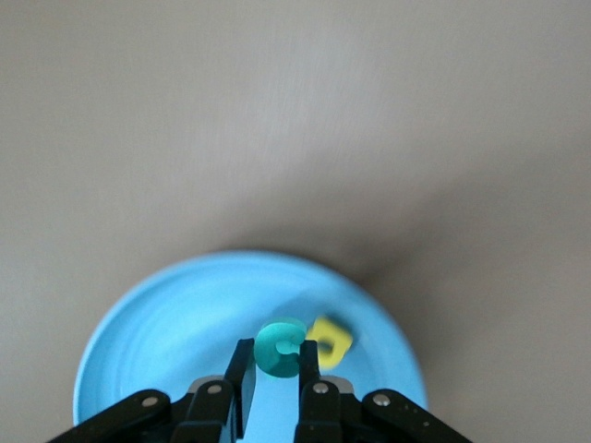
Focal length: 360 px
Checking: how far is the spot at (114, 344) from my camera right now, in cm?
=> The depth of the spot at (114, 344) is 20.4 cm.
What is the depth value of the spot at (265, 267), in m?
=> The spot at (265, 267) lies at roughly 0.197 m from the camera.
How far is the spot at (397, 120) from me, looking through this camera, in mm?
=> The spot at (397, 120) lies at roughly 196 mm from the camera.
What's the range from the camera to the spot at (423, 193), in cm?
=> Measured from the camera, the spot at (423, 193) is 20.1 cm away.
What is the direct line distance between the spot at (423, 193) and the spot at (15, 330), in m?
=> Taking depth into account, the spot at (423, 193) and the spot at (15, 330) are 0.260 m apart.
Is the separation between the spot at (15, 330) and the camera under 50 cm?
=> Yes.
